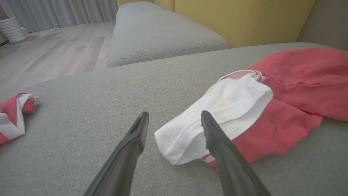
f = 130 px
What is the distance between the camera and the white sleeve at (x=225, y=108)? Roughly is fine.
around 141 millimeters
Now find how far the surface at (x=163, y=138) is from the white sleeve at (x=225, y=108). Roughly is fine.
around 74 millimeters
Estimate the distance between the camera and the surface at (x=104, y=16). Roughly is fine.
around 2945 millimeters
depth of the surface at (x=60, y=108)
Roughly is fine.
around 235 millimeters
From this vantage point, how far off is the surface at (x=145, y=172)? Roughly is fine.
around 149 millimeters
